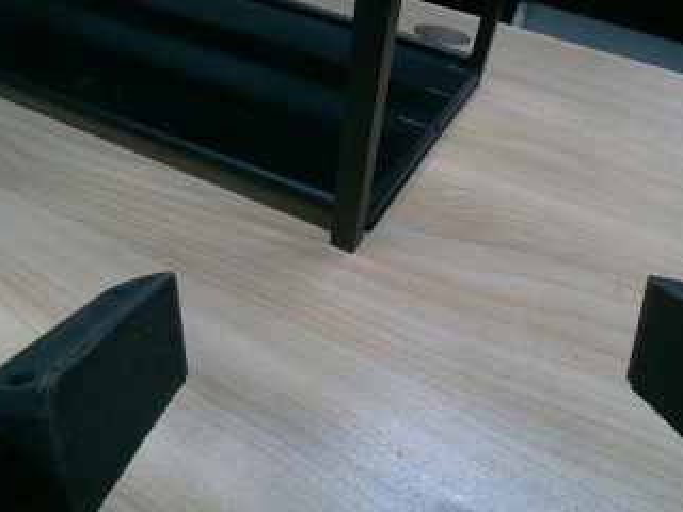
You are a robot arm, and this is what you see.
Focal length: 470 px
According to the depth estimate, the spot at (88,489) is 67 mm from the camera.
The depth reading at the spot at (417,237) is 258 mm.
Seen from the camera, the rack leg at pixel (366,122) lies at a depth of 199 mm.
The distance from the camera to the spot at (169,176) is 275 mm.
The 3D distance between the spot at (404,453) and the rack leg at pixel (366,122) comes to 134 mm.
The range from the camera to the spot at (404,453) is 168 mm.
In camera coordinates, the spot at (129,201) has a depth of 254 mm.
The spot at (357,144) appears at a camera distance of 207 mm.
